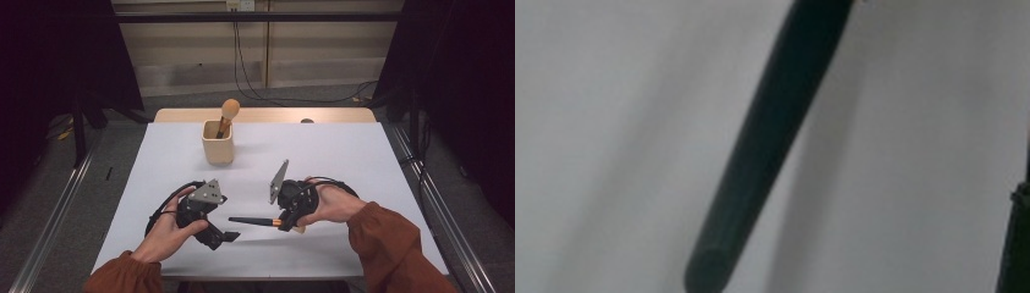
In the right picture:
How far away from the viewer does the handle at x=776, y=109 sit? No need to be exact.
5 inches.
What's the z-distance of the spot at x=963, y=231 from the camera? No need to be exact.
9 inches.
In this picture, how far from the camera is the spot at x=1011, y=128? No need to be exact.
10 inches.
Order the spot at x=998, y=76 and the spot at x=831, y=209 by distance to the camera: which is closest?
The spot at x=831, y=209.
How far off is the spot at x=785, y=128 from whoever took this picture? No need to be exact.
5 inches.
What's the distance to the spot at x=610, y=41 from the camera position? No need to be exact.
9 inches.
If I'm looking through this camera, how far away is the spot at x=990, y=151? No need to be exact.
9 inches.
